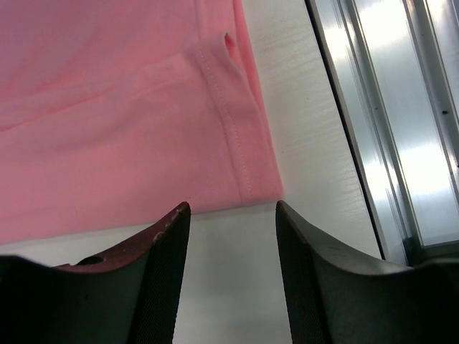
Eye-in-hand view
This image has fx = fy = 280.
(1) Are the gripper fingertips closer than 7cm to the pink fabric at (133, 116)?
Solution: nope
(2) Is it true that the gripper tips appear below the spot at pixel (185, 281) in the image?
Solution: nope
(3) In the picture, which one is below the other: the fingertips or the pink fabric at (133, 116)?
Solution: the fingertips
